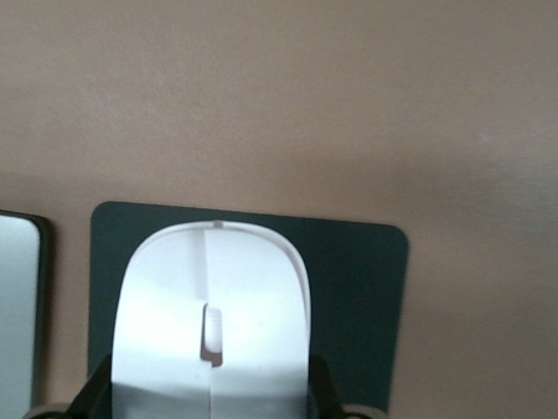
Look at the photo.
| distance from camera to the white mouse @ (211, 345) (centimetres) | 13.8 |
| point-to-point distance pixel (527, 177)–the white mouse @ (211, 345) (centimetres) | 18.0 |
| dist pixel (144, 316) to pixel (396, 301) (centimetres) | 14.6 |
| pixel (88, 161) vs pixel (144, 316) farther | pixel (88, 161) |
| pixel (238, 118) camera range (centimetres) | 23.8 |
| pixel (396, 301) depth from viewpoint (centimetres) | 24.5 |
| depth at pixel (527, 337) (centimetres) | 24.8 |
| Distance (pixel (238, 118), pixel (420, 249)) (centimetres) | 11.1 |
